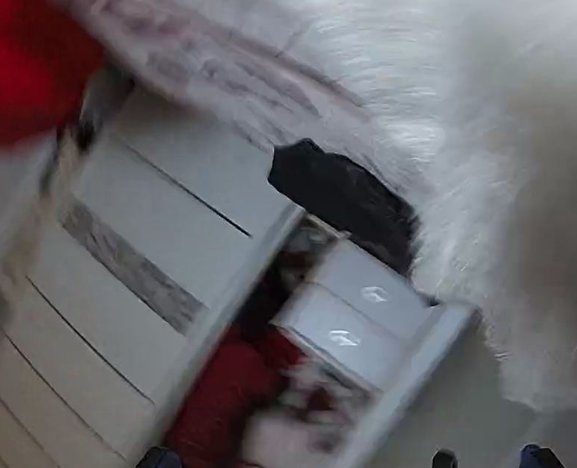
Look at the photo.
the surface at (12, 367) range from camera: 169cm.
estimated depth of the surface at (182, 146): 169cm.
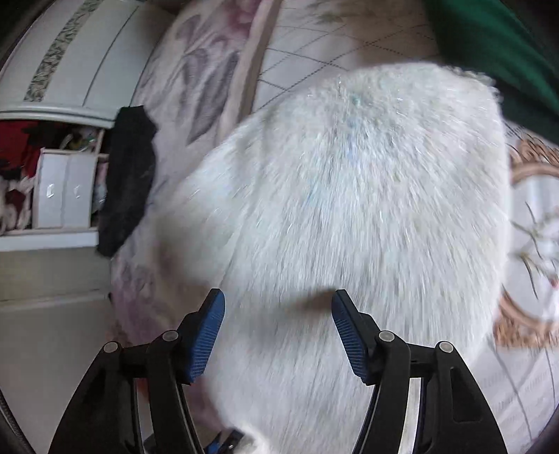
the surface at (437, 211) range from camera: 11cm.
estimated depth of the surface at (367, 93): 13cm.
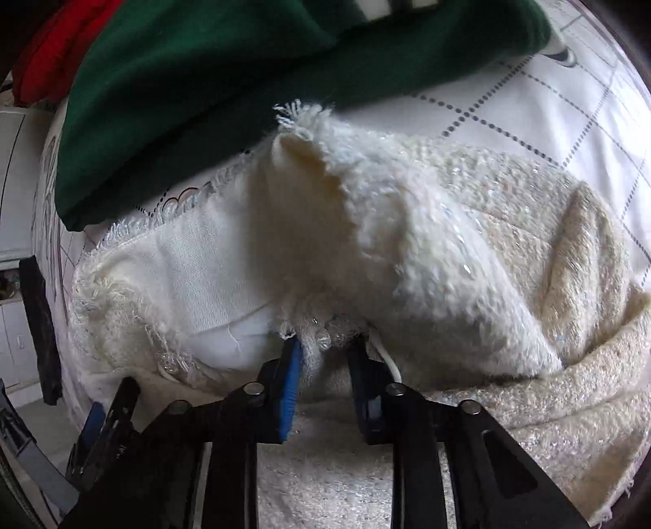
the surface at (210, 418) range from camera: 6cm.
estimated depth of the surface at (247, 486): 4cm.
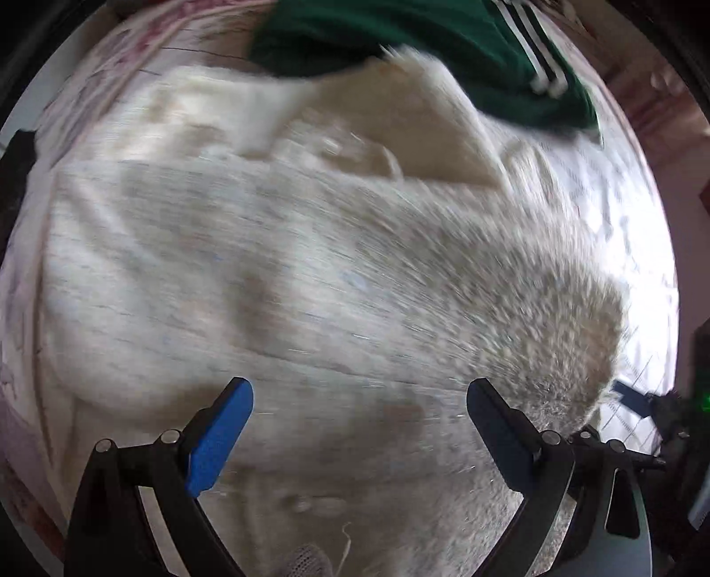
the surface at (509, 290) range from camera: 15cm.
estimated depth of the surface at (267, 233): 14cm.
